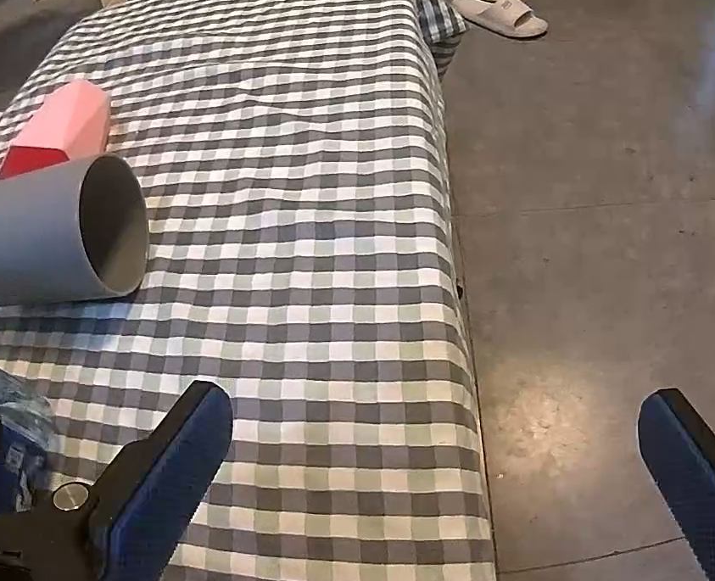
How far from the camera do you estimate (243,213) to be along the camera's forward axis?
273 mm

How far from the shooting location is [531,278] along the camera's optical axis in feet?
2.62

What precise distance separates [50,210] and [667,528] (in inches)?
29.20

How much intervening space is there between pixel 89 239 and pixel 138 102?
15.0 centimetres

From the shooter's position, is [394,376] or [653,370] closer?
[394,376]

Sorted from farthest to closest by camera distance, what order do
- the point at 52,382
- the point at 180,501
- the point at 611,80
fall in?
the point at 611,80 → the point at 52,382 → the point at 180,501

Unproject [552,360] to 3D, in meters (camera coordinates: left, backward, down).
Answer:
(-0.280, -0.720, 0.107)

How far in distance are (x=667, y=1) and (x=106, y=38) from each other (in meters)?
1.64

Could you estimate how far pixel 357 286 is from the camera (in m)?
0.24

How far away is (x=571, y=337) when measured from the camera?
732mm

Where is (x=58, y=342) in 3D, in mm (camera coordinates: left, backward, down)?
(160, -244, 30)

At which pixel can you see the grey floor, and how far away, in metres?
(692, 197), 0.837 metres

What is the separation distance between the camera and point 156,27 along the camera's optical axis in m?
0.43

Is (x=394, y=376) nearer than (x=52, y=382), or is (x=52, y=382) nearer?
(x=394, y=376)

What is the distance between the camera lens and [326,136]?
297 mm

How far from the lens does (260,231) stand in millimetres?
264

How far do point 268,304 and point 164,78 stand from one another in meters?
0.24

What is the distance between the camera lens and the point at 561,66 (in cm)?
110.0
